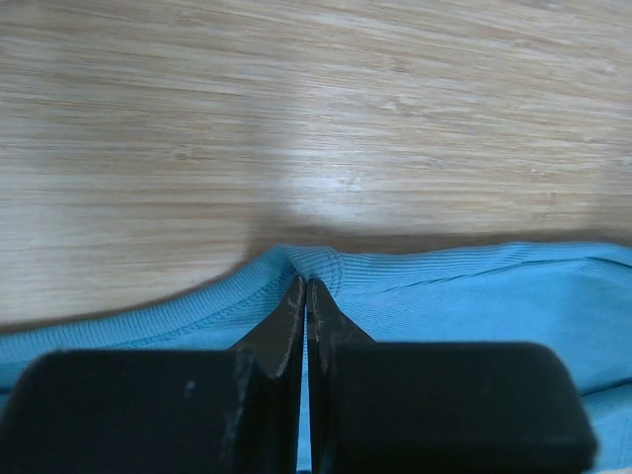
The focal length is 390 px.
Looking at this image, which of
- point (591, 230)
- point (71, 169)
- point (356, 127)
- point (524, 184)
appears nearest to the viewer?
point (71, 169)

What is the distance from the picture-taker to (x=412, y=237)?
19.5 cm

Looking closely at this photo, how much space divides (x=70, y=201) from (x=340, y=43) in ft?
0.385

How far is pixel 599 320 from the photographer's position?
0.269m

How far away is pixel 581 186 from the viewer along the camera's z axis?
0.220m

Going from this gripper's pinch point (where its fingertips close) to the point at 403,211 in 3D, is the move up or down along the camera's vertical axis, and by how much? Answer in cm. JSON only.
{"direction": "up", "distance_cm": 3.1}

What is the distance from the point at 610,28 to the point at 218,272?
22.2cm

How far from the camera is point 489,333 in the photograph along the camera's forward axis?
23.5 centimetres

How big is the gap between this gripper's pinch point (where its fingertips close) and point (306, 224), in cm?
3.5

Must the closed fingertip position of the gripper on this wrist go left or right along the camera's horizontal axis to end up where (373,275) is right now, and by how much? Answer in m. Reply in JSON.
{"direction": "right", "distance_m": 0.030}

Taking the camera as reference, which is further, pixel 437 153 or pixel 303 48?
pixel 437 153

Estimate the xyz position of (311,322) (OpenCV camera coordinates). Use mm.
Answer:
(-1, 21, 100)

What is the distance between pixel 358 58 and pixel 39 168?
0.125 metres

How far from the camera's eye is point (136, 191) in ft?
0.478

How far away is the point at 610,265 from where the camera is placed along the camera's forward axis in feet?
0.804

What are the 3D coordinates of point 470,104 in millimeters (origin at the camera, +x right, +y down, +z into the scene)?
(71, -63, 179)

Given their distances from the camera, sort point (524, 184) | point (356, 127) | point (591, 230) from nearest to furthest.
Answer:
point (356, 127) < point (524, 184) < point (591, 230)

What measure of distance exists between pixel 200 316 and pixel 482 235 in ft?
0.492

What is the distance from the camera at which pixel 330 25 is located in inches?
5.78

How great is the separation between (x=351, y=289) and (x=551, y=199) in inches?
5.14

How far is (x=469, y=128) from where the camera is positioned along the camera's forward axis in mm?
183

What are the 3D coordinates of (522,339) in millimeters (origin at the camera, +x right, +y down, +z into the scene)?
(133, 65, 249)

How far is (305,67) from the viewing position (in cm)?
15.0

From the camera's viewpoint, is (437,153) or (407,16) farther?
(437,153)

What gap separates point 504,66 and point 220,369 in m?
0.195

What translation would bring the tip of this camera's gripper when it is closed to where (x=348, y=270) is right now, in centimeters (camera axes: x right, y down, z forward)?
(1.7, -0.5, 2.2)

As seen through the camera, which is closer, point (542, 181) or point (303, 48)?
point (303, 48)
